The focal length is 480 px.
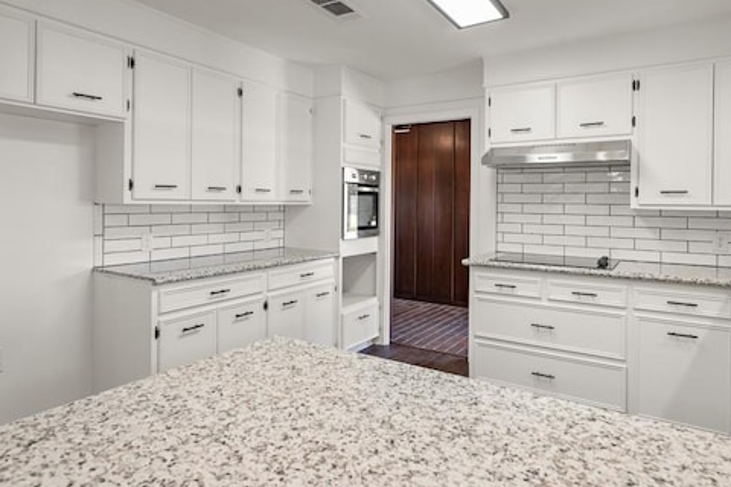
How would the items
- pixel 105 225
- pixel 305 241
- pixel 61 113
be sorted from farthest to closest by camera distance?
pixel 305 241, pixel 105 225, pixel 61 113

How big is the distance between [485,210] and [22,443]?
3480mm

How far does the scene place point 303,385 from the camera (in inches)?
42.0

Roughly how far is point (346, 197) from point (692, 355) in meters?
2.53

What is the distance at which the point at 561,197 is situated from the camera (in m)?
3.56

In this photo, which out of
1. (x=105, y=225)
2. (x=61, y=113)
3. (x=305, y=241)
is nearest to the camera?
(x=61, y=113)

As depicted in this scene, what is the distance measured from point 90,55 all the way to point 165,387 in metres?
2.17

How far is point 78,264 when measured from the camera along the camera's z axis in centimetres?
277

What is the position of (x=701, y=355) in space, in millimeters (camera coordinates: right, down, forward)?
(1819, 600, 2652)

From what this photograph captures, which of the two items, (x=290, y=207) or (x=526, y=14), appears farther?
(x=290, y=207)

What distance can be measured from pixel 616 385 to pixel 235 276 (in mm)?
2379

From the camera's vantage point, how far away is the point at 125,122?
266 centimetres

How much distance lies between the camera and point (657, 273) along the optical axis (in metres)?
2.80

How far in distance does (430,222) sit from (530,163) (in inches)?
119

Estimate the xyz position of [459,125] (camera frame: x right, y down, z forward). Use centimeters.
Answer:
(116, -146, 583)

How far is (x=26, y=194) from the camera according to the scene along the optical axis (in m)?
2.52

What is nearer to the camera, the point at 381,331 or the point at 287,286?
the point at 287,286

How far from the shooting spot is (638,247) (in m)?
3.31

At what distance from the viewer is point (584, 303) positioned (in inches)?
116

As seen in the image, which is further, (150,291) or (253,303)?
(253,303)

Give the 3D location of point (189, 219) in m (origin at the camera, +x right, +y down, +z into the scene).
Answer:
(-1.25, -0.17, 3.38)

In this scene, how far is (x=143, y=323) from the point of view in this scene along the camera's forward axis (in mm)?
2561

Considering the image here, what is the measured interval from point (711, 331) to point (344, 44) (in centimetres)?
284
